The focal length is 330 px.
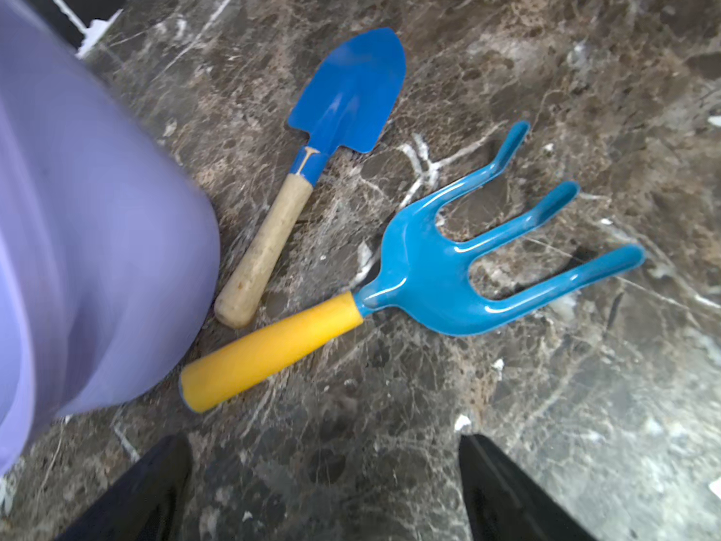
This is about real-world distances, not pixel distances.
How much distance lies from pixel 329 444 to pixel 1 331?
0.448 ft

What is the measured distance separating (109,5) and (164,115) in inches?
8.22

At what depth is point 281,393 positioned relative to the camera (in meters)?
0.18

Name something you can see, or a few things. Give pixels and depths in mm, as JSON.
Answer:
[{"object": "blue spade", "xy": [343, 95], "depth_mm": 207}, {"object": "light-blue rake", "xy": [445, 273], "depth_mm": 169}]

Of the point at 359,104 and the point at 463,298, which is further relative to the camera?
the point at 359,104

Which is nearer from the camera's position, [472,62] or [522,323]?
[522,323]

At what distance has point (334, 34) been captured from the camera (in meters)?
0.24

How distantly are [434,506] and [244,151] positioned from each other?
0.23 metres

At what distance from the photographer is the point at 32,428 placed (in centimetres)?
9.2

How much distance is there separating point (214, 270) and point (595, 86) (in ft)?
0.76

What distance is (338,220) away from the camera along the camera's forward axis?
197mm

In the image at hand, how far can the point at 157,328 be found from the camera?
0.502ft

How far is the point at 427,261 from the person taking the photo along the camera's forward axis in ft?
0.56

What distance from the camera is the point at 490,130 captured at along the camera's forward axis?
0.635 ft

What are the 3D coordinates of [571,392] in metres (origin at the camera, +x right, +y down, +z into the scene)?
(0.089, 0.049, 0.154)

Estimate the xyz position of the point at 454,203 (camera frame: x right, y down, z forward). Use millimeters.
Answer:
(50, -35, 187)

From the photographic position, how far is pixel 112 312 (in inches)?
4.84

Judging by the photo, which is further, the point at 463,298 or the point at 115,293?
the point at 463,298
